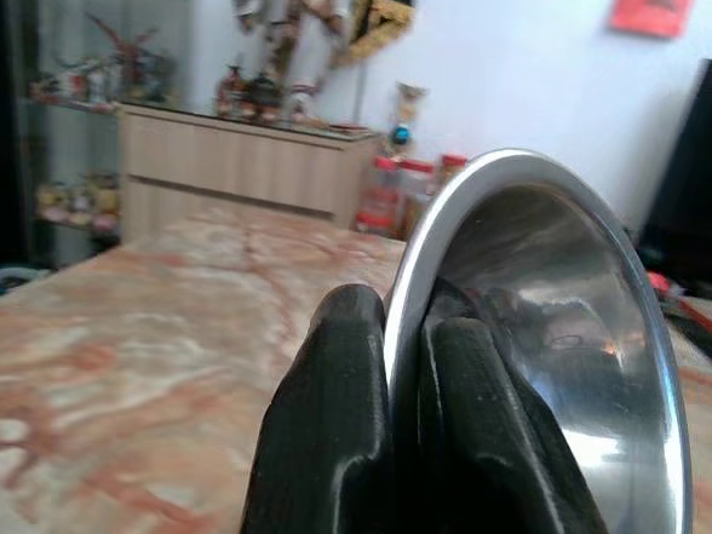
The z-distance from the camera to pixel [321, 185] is 111.2 centimetres.
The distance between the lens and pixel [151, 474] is 32.7 centimetres.
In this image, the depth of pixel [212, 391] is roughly 42.2 centimetres.
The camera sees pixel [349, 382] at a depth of 6.3 centimetres.
